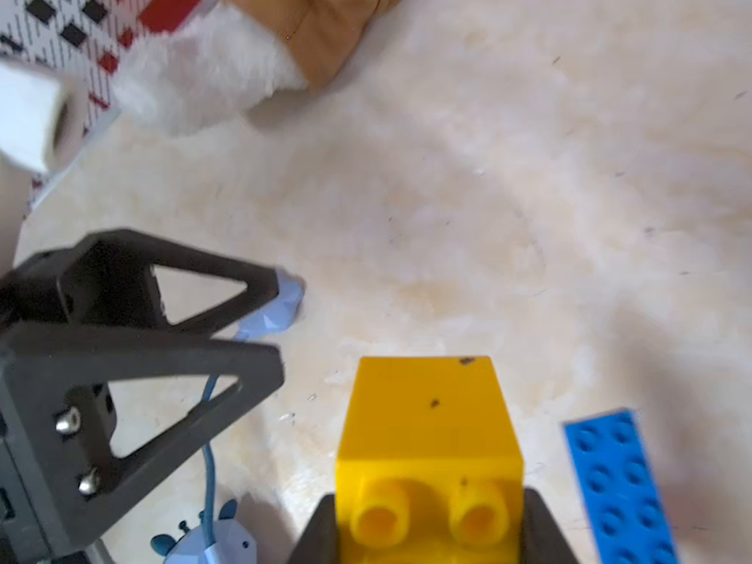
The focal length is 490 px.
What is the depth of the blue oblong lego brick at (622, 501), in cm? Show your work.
Actual size ≈ 3.0 cm
Opposite edges: (587, 512), (657, 491)
Size in pixels = √((657 − 587)² + (512 − 491)²) = 73 px
Depth = focal length × actual size / size in pixels = 490 × 3.0 / 73 = 20.1 cm
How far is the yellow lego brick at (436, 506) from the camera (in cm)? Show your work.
Actual size ≈ 3.1 cm
Opposite edges: (336, 506), (522, 506)
Size in pixels = 522 − 336 = 186 px
Depth = focal length × actual size / size in pixels = 490 × 3.1 / 186 = 8.2 cm
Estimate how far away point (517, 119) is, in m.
0.373
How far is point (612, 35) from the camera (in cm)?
37.3
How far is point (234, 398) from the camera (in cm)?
16.7
